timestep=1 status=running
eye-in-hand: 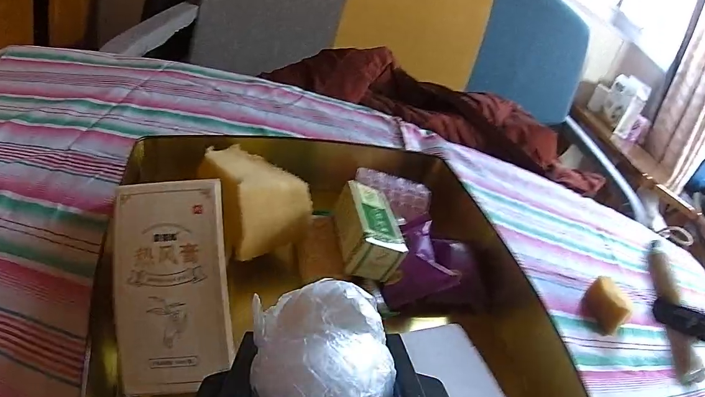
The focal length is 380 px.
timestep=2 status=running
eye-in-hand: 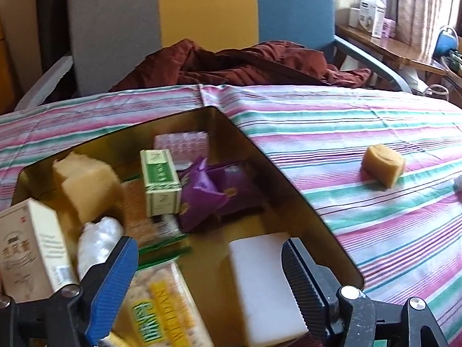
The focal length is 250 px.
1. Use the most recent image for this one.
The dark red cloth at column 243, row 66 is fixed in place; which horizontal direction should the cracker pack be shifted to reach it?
right
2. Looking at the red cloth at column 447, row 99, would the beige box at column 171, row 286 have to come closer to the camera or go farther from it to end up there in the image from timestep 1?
farther
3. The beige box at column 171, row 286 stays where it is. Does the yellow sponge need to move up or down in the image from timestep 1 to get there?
down
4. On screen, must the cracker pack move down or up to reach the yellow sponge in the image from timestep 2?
up
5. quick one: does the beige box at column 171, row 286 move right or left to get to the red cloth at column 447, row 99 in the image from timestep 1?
right
